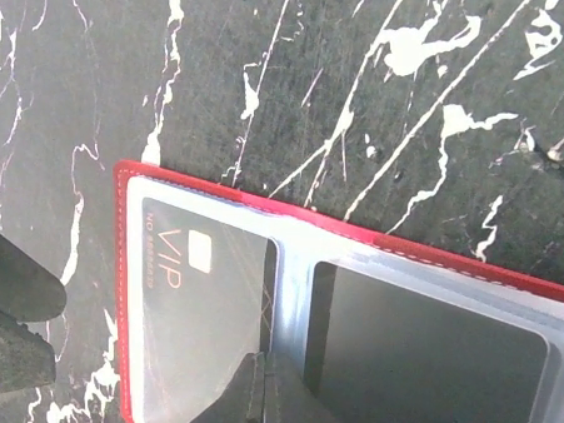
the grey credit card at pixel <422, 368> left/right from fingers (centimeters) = right 3.3
